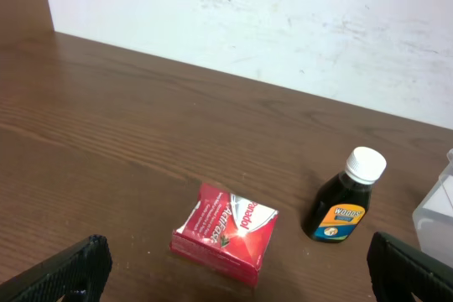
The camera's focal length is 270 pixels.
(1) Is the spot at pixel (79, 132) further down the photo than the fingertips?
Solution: No.
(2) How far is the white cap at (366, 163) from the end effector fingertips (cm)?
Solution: 18.2 cm.
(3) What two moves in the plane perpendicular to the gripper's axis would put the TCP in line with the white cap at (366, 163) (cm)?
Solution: Right by 11.5 cm, down by 4.0 cm.
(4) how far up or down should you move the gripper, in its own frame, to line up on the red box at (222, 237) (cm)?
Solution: Down by 10.4 cm.
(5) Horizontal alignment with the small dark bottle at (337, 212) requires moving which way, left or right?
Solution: Right.
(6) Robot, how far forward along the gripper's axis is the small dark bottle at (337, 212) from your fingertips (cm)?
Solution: 14.2 cm.
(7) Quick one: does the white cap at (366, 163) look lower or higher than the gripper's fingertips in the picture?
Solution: Higher.
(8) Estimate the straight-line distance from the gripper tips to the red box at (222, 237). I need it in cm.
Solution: 15.4 cm.
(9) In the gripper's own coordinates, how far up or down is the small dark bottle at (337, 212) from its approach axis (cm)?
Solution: Down by 9.8 cm.
